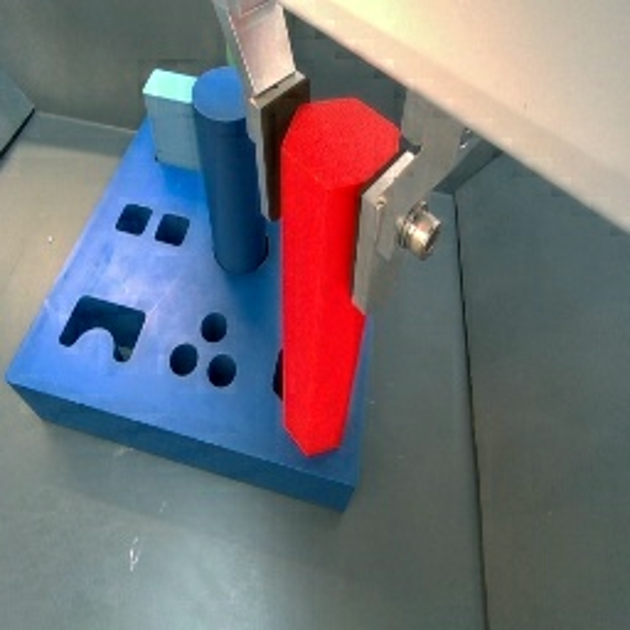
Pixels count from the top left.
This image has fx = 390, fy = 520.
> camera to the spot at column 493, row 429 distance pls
288 mm
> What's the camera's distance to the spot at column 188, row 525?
260 mm
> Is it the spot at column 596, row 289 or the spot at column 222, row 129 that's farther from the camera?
the spot at column 596, row 289
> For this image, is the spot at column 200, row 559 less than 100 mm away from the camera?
no
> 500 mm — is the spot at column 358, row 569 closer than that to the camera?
yes
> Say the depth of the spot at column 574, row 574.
220 mm
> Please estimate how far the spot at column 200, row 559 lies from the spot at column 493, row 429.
221 mm
